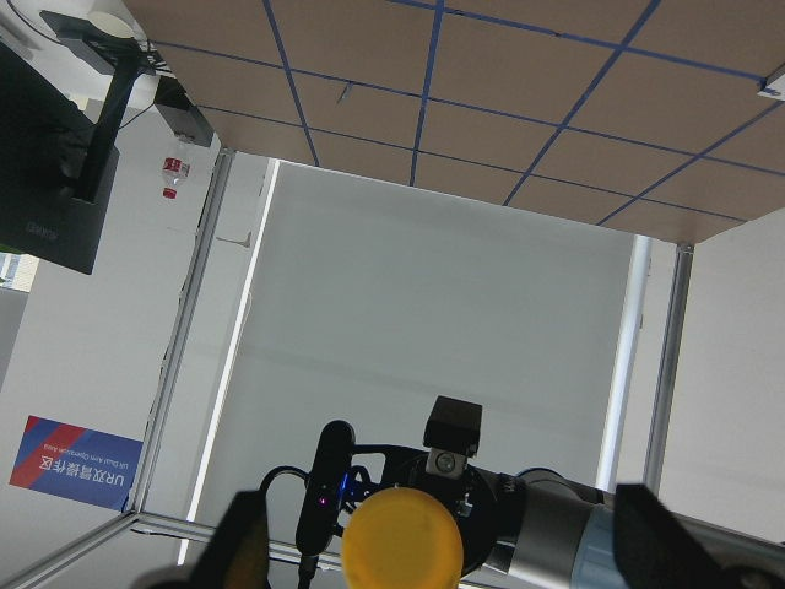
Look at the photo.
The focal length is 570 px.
Question: With a tolerance of 0.6 inches, is the gripper pointed at the cap at pixel (401, 536)? Write 1 for yes and 0 for no.
Answer: 0

